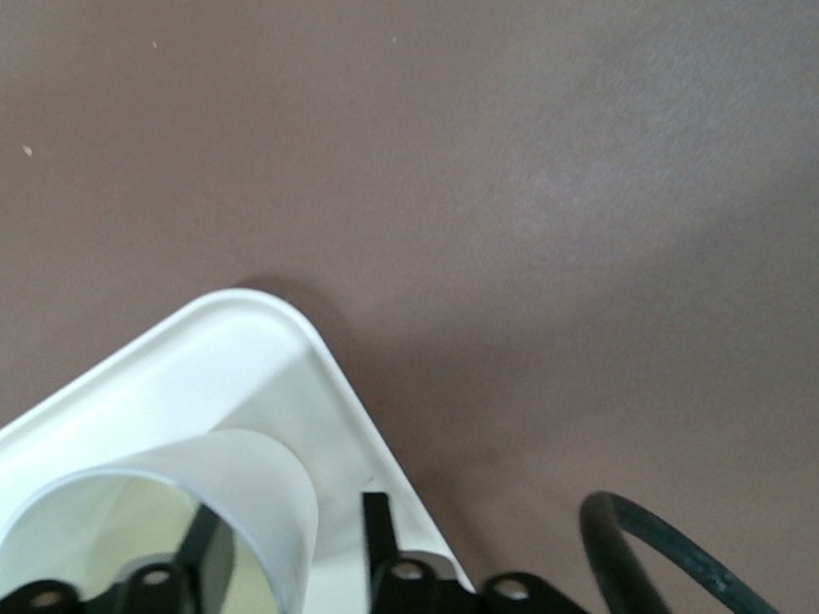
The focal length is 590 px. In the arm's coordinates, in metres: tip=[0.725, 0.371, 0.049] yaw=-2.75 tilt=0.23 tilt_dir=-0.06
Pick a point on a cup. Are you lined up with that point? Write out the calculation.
Cup: at (89, 525)
Going straight down, the gripper lands at: (293, 522)
Error right in the image: about -0.062 m
Error up in the image: about -0.005 m
Image right, in the arm's axes = (cos(yaw), sin(yaw)) = (cos(-2.75), sin(-2.75)) = (-0.924, -0.382)
Image up, in the arm's axes = (-sin(yaw), cos(yaw)) = (0.382, -0.924)
Move = error right * image right + error up * image up = -0.062 * (-0.924, -0.382) + (-0.005) * (0.382, -0.924) = (0.055, 0.028) m
New position = tip + move = (0.725, 0.371) + (0.055, 0.028) = (0.780, 0.399) m
Distance to move = sqrt(0.055^2 + 0.028^2) = 0.062 m
Lined up (within 0.02 m)? 0.062 >= 0.02, so no
